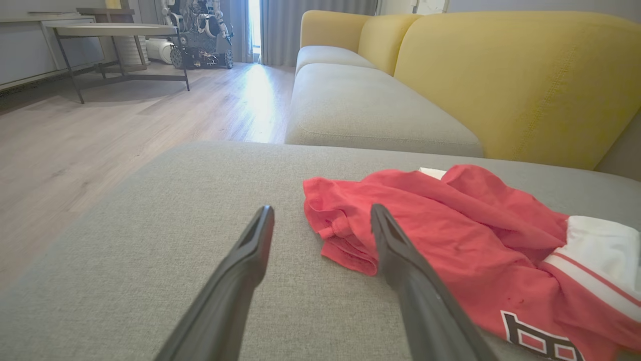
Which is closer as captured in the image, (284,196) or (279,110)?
(284,196)

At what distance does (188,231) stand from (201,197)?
0.062 metres

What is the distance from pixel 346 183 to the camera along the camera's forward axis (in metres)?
0.265

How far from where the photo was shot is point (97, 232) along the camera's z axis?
26.1 centimetres

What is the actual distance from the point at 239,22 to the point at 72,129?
106.29 inches

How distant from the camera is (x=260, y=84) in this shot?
96.60 inches

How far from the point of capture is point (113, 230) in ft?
0.857

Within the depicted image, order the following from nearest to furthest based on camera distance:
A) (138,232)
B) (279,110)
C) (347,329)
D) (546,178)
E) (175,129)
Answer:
(347,329), (138,232), (546,178), (175,129), (279,110)

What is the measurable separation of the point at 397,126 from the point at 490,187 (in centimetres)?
44.0

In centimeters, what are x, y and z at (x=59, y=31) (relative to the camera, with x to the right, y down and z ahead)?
(-159.0, -97.4, 136.8)

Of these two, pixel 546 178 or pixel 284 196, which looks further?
pixel 546 178

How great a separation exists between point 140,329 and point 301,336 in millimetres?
123

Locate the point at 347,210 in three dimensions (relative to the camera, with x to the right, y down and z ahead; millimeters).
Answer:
(25, 18, 231)

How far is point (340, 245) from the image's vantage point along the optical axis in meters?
0.240

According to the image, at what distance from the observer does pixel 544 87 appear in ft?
1.863

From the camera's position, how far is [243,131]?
4.790 feet

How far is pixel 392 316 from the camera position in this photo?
20.3 cm

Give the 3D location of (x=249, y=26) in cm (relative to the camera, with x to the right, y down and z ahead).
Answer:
(-95.3, -221.8, 322.7)

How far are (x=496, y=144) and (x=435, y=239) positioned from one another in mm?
660

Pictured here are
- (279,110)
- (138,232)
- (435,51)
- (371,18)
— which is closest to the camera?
(138,232)

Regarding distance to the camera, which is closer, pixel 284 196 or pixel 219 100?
pixel 284 196

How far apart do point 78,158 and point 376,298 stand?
1.425m

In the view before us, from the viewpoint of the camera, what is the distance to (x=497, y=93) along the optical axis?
27.41 inches
